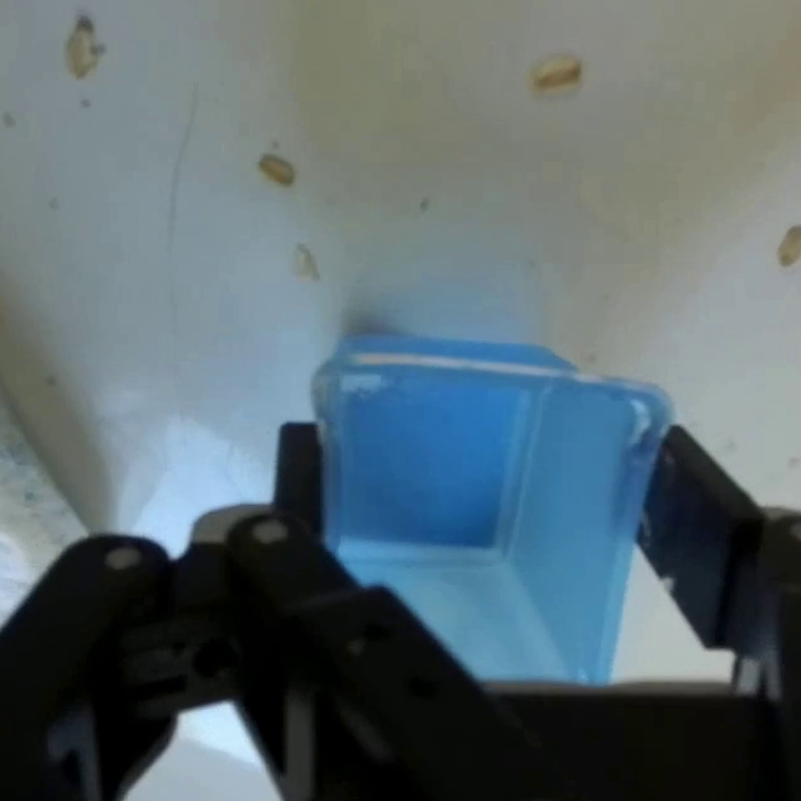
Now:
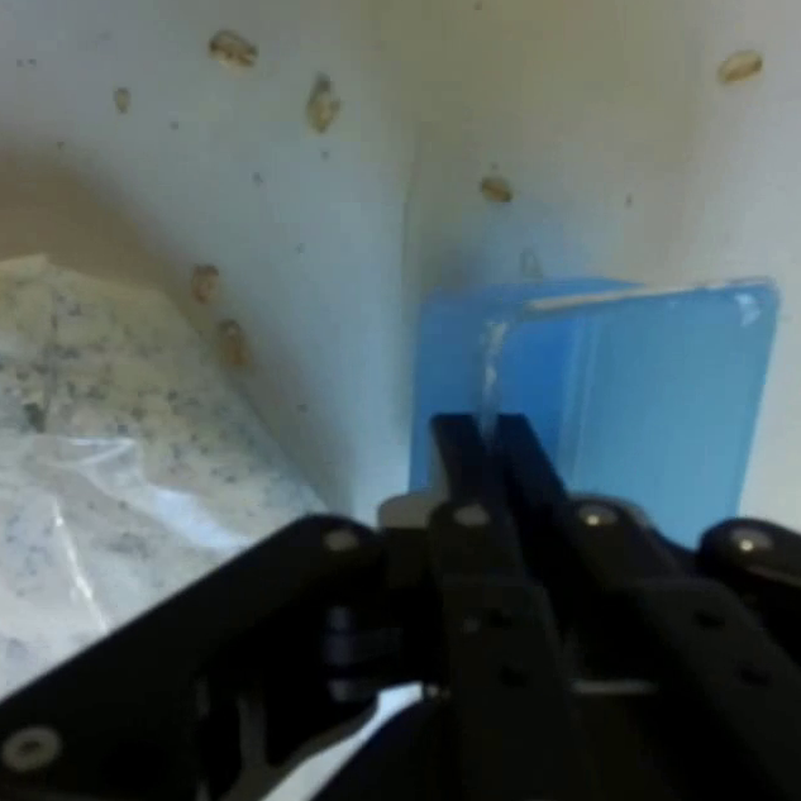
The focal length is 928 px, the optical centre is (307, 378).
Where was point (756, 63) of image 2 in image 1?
[573, 70]
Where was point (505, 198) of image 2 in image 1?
[286, 181]
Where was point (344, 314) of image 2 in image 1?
[103, 284]
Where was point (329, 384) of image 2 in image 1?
[84, 358]
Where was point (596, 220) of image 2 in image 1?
[388, 221]
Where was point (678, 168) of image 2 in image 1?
[483, 177]
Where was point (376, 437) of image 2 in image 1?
[135, 423]
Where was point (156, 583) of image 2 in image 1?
out of view
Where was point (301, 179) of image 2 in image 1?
[58, 127]
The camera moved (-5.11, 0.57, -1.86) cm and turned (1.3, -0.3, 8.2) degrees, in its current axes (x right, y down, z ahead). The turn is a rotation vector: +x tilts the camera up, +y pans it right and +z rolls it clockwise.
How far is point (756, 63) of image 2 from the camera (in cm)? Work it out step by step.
Match in image 1: (573, 70)
Lens distortion: small
Without the rotation = (573, 70) rotated by (-1.3, 0.3, -8.2) degrees = (531, 58)
Parallax in x = 531 − 756 = -225 px
Pixels from centre = 531 − 307 = 224 px
Depth = (focal length × move right − pixels from centre × move ahead) / parallax = (928 × (-5.11) − 224 × (-1.86)) / (-225) = (-4742.08 − (-416.64)) / (-225) = -4325.44 / (-225) = 19.2 cm
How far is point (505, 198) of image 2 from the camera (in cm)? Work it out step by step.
Match in image 1: (286, 181)
Lens distortion: small
Without the rotation = (286, 181) rotated by (-1.3, 0.3, -8.2) degrees = (265, 207)
Parallax in x = 265 − 505 = -240 px
Pixels from centre = 265 − 307 = -42 px
Depth = (focal length × move right − pixels from centre × move ahead) / parallax = (928 × (-5.11) − (-42) × (-1.86)) / (-240) = (-4742.08 − 78.12) / (-240) = -4820.2 / (-240) = 20.1 cm
